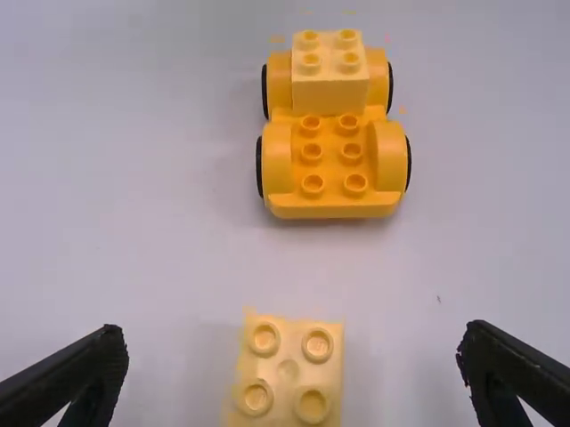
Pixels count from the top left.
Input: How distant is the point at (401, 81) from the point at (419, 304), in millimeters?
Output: They're about 127 mm apart.
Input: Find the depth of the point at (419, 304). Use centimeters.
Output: It's roughly 13.0 cm from the lens.
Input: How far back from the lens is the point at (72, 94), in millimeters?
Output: It's roughly 197 mm from the lens.
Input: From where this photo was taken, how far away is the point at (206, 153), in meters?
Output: The camera is 0.172 m from the point at (206, 153).
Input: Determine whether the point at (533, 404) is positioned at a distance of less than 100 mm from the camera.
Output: Yes.
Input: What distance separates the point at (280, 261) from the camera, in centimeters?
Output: That's 14.1 cm.
